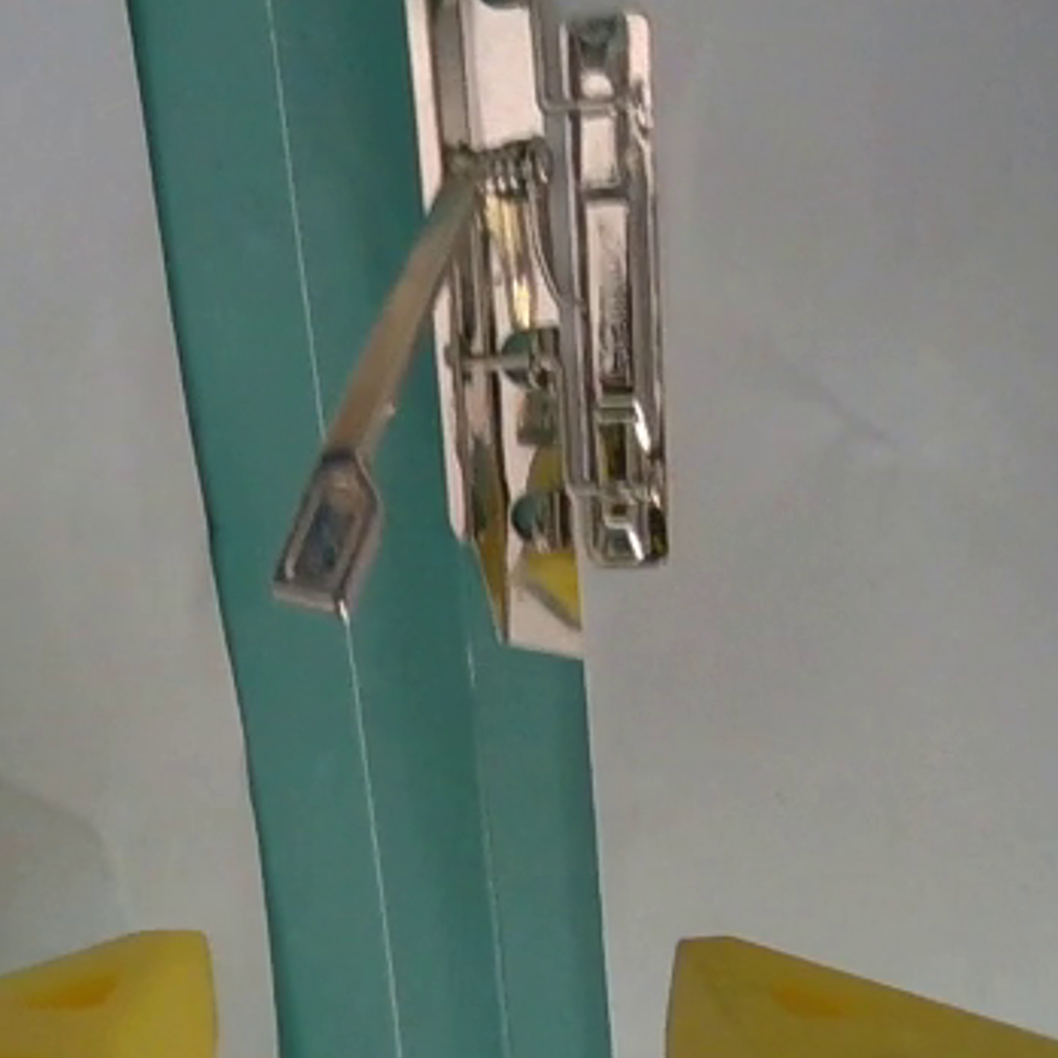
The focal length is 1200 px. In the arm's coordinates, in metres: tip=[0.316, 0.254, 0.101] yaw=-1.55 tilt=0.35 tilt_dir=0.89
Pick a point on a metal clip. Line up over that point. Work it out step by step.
Metal clip: pixel (554, 293)
Spot straight below the gripper: (597, 663)
Gap right in the picture ≈ -0.008 m
Gap up in the picture ≈ 0.052 m
Picture right, in the arm's axes = (cos(yaw), sin(yaw)) = (cos(-1.55), sin(-1.55)) = (0.021, -1.000)
Picture up, in the arm's axes = (-sin(yaw), cos(yaw)) = (1.000, 0.021)
Move = gap right × picture right + gap up × picture up = -0.008 × (0.021, -1.000) + 0.052 × (1.000, 0.021) = (0.052, 0.009) m
Target = tip + move = (0.316, 0.254) + (0.052, 0.009) = (0.368, 0.263) m
Length of the move = √(0.052² + 0.009²) = 0.053 m
Already lined up (within 0.02 m)? 0.053 ≥ 0.02, so no
